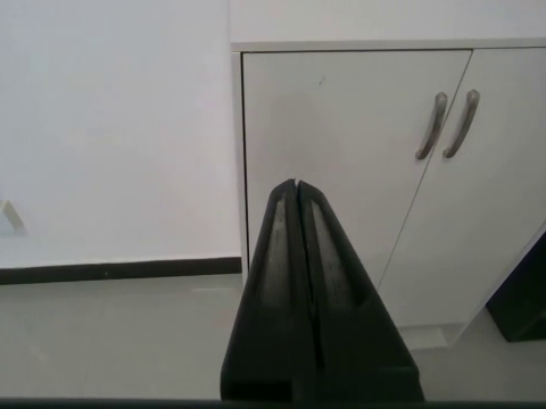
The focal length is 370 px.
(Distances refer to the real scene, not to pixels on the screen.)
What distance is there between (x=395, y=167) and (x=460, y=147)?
0.09m

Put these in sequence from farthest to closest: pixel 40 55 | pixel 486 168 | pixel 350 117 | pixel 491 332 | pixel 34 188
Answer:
1. pixel 491 332
2. pixel 34 188
3. pixel 40 55
4. pixel 486 168
5. pixel 350 117

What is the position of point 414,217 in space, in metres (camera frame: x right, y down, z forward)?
(0.228, 0.021, 0.607)

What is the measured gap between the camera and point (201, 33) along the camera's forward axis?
25.79 inches

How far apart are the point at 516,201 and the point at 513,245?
12.9cm

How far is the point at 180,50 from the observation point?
0.67 metres

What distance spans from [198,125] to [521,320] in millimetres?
919

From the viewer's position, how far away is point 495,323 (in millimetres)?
1047

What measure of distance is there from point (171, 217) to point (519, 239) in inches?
29.96

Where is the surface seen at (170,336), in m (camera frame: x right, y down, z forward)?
(-0.279, 0.357, 0.993)

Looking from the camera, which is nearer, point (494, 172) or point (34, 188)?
point (494, 172)

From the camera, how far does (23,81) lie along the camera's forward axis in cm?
68.7

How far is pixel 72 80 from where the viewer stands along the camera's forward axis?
0.69m

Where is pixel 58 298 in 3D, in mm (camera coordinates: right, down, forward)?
(-620, 271, 1054)

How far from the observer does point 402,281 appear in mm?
743

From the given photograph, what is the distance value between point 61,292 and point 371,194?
0.95 m

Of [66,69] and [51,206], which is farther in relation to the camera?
[51,206]

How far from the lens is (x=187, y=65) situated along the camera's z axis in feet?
2.26

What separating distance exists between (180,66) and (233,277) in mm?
640

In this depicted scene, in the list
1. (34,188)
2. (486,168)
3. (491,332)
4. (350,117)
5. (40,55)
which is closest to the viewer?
(350,117)

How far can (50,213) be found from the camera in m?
0.91

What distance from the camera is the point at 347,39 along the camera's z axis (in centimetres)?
38.7
